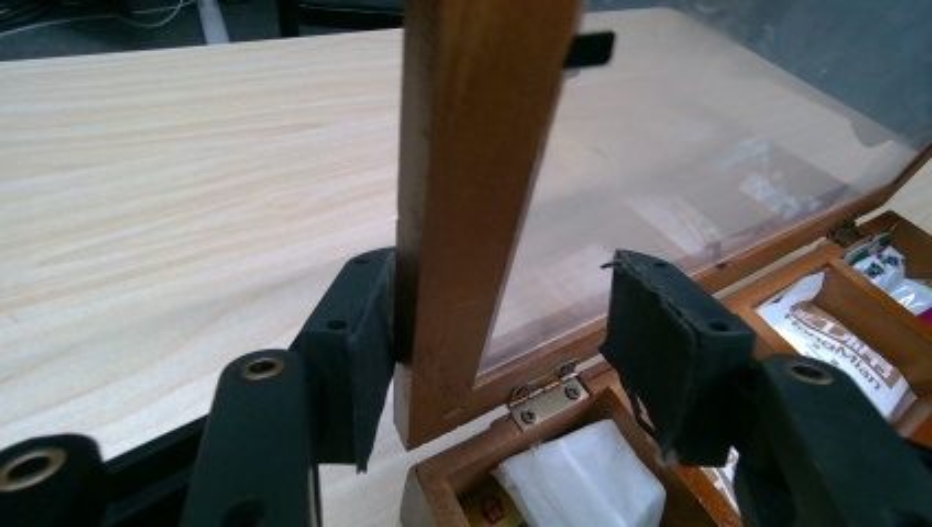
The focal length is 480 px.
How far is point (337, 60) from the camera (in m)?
0.342
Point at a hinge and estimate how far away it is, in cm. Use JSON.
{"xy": [555, 389], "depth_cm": 13.8}
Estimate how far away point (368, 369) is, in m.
0.077
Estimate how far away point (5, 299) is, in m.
0.182
